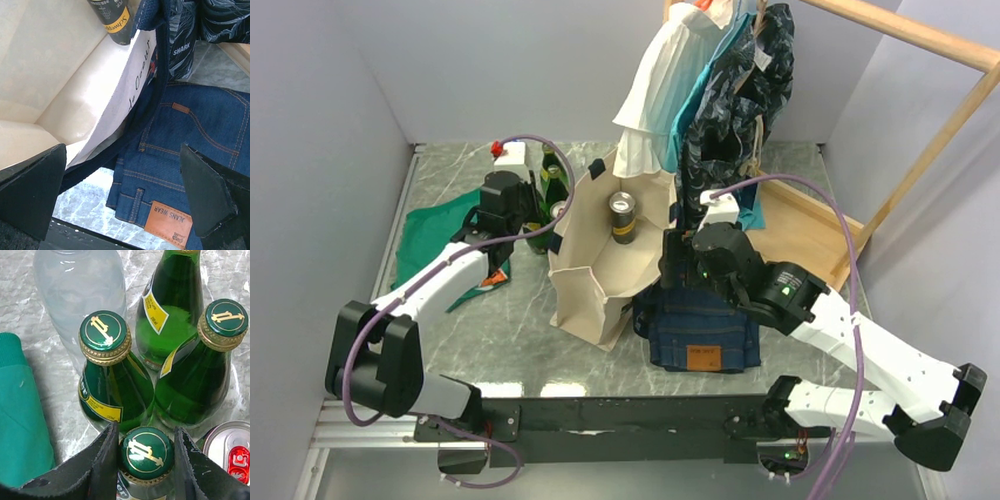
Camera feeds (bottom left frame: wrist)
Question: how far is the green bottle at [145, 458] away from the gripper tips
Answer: The green bottle at [145, 458] lies roughly 2.1 centimeters from the fingertips.

